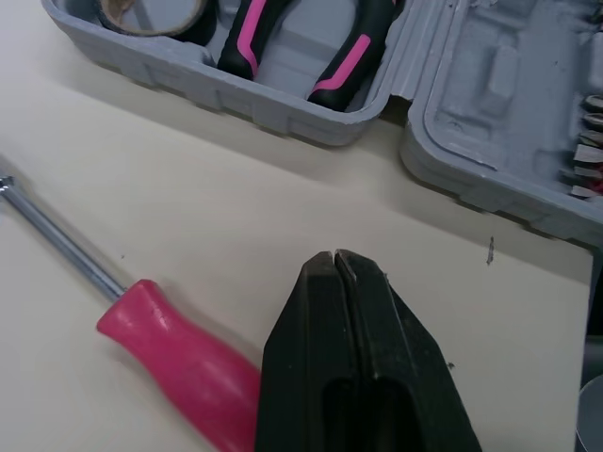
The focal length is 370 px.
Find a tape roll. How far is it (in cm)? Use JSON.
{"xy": [195, 25], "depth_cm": 12.7}
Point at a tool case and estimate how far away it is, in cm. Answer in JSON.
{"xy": [495, 74], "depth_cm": 13.0}
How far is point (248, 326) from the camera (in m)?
0.11
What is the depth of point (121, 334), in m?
0.09
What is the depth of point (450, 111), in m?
0.13
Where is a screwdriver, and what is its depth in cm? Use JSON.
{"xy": [208, 380], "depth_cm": 8.6}
